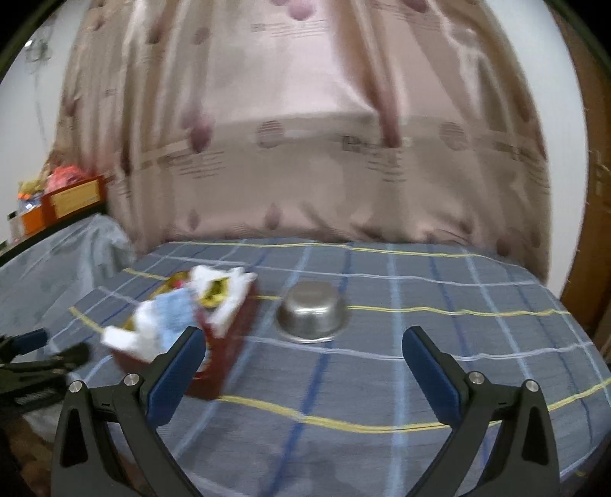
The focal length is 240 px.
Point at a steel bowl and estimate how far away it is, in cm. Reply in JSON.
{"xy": [312, 313], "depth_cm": 33.8}
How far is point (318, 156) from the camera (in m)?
0.565
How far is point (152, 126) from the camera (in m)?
0.578
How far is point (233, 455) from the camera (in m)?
0.159
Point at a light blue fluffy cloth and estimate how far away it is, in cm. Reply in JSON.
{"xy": [175, 307], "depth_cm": 27.0}
